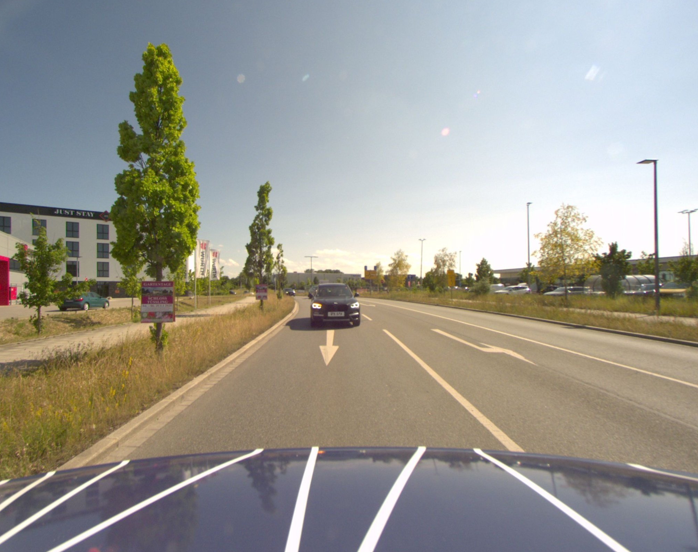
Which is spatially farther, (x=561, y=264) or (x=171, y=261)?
(x=561, y=264)

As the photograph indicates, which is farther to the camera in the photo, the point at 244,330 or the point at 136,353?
the point at 244,330

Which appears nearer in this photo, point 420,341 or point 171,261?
point 171,261

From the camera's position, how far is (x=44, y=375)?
15.6 ft

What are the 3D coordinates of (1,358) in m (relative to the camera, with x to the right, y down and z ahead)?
(-7.84, 1.84, 6.19)

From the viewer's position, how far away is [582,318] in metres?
13.7

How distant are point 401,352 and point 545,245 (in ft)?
70.6

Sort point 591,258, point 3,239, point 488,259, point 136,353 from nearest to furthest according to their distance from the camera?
1. point 136,353
2. point 591,258
3. point 3,239
4. point 488,259

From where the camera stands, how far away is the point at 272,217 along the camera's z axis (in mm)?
17087

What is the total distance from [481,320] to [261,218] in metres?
12.5

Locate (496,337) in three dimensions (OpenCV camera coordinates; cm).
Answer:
(438, 188, 1009)

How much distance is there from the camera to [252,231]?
667 inches

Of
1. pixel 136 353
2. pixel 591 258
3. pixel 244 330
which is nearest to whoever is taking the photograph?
pixel 136 353

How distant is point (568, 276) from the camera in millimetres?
24405

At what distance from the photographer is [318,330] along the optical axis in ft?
37.6

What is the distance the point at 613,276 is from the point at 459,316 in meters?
17.9

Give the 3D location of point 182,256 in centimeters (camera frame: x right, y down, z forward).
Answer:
(-342, -39, 609)

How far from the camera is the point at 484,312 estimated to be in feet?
62.9

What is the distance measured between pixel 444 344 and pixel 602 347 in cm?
404

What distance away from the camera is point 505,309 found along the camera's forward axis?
18.1 metres

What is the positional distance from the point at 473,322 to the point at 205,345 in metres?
11.2

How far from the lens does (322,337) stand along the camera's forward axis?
10.1 m

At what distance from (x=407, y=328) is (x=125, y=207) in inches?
373
